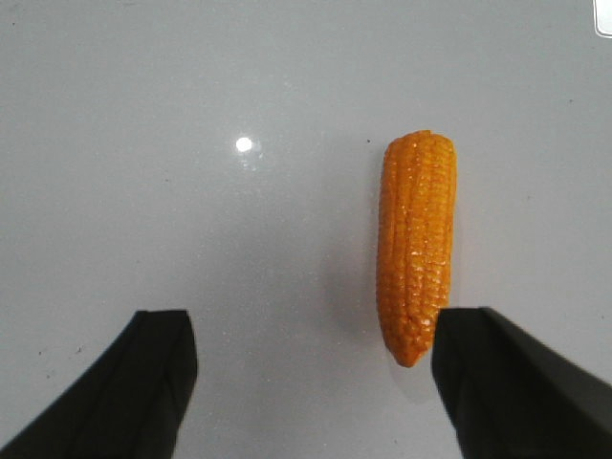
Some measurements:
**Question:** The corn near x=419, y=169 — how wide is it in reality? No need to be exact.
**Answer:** 4 centimeters.

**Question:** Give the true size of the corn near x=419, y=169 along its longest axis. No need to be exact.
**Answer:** 13 centimeters.

